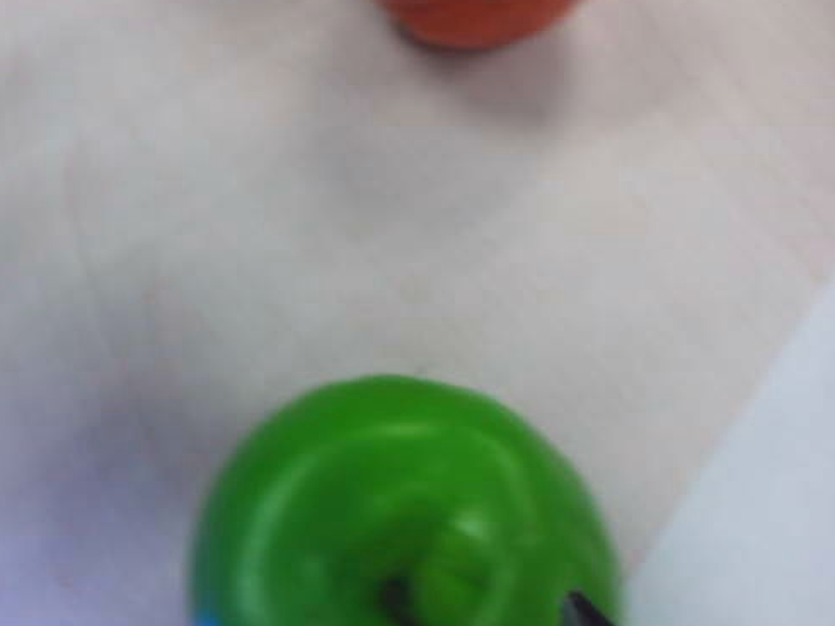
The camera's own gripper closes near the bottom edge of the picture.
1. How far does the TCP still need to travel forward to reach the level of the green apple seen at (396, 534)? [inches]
Roughly 1.1 inches
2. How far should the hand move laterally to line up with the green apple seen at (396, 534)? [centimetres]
Right 1.9 centimetres
